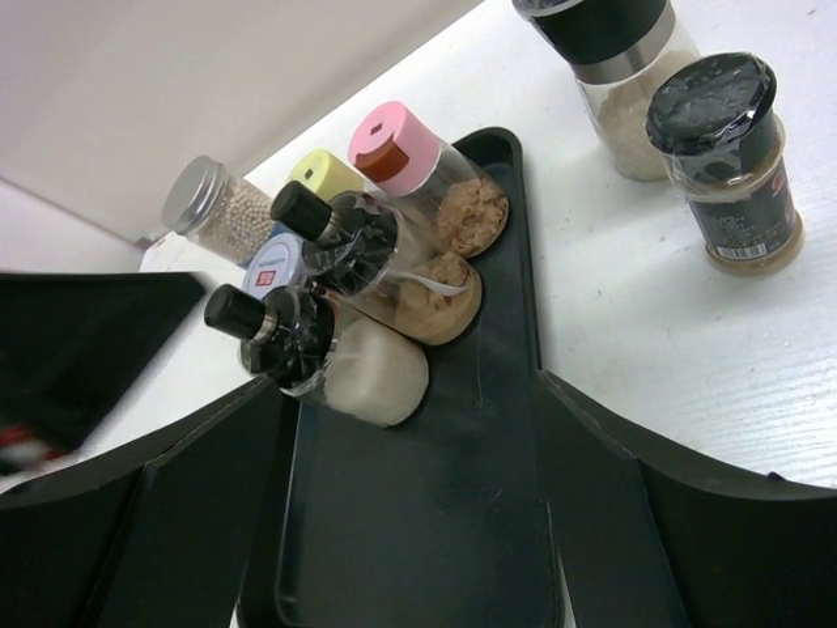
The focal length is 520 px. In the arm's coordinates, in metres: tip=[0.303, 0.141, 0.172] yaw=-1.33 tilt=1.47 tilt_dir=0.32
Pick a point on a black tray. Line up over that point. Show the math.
Black tray: pixel (413, 523)
Spot straight below the gripper: (611, 487)
Gap right in the image ≈ -0.123 m
Gap up in the image ≈ -0.001 m
Image right, in the arm's axes = (cos(yaw), sin(yaw)) = (cos(-1.33), sin(-1.33)) = (0.238, -0.971)
Image up, in the arm's axes = (-sin(yaw), cos(yaw)) = (0.971, 0.238)
Move = gap right * image right + gap up * image up = -0.123 * (0.238, -0.971) + (-0.001) * (0.971, 0.238) = (-0.030, 0.119) m
Target = tip + move = (0.303, 0.141) + (-0.030, 0.119) = (0.273, 0.260) m
Distance to move = sqrt((-0.030)^2 + 0.119^2) = 0.123 m
Already lined up (within 0.02 m)? 0.123 >= 0.02, so no
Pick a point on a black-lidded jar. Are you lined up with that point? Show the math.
Black-lidded jar: pixel (716, 130)
Spot straight below the gripper: (611, 487)
Gap right in the image ≈ 0.098 m
Gap up in the image ≈ 0.081 m
Image right, in the arm's axes = (cos(yaw), sin(yaw)) = (cos(-1.33), sin(-1.33)) = (0.238, -0.971)
Image up, in the arm's axes = (-sin(yaw), cos(yaw)) = (0.971, 0.238)
Move = gap right * image right + gap up * image up = 0.098 * (0.238, -0.971) + 0.081 * (0.971, 0.238) = (0.102, -0.076) m
Target = tip + move = (0.303, 0.141) + (0.102, -0.076) = (0.405, 0.065) m
Distance to move = sqrt(0.102^2 + (-0.076)^2) = 0.127 m
Lined up (within 0.02 m)? 0.127 >= 0.02, so no
